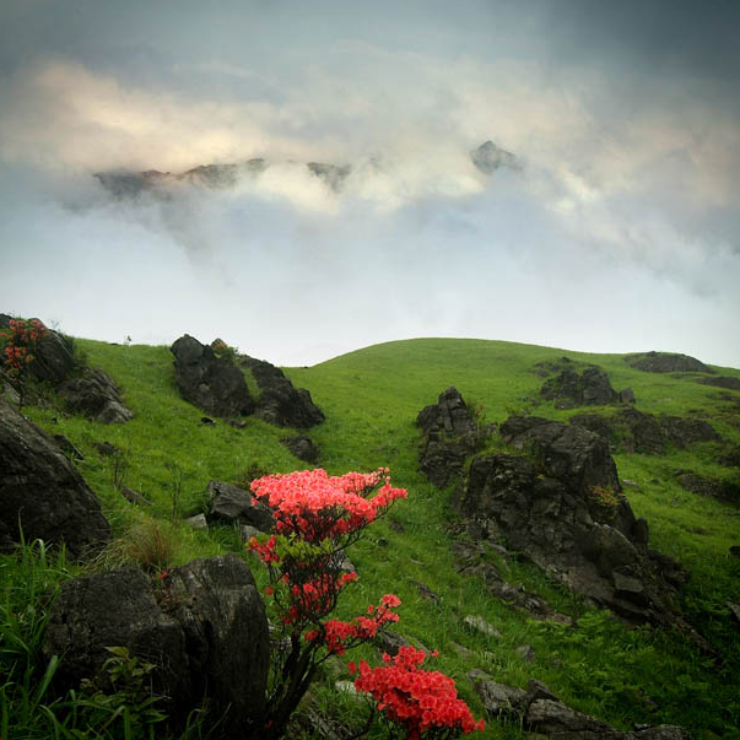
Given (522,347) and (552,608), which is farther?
(522,347)

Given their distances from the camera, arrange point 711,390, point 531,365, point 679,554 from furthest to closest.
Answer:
point 531,365 > point 711,390 > point 679,554

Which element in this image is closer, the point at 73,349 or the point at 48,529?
the point at 48,529

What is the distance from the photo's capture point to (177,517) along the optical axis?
453 inches

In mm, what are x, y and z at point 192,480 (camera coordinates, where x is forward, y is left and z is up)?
(14860, 6162, -3821)

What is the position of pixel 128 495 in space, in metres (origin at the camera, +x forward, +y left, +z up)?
(11.67, 6.58, -3.40)

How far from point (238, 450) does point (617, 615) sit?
16.1 meters

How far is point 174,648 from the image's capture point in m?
4.12

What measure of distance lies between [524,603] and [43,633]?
13.5 meters

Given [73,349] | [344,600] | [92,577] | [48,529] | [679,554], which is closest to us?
[92,577]

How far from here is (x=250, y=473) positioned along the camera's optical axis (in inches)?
662

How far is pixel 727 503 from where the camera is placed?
25.5 m

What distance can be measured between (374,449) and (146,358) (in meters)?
18.2

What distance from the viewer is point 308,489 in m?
5.10

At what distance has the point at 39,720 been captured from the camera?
347cm

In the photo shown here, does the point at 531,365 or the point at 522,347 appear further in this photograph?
the point at 522,347

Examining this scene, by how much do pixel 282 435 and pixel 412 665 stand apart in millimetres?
22125

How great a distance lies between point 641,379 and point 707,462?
101 ft

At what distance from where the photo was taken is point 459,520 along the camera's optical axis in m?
18.7

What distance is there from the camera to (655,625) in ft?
43.4

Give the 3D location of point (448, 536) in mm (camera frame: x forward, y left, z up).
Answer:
(17975, -3246, -6910)

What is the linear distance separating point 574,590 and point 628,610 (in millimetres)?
1553

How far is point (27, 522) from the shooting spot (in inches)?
264
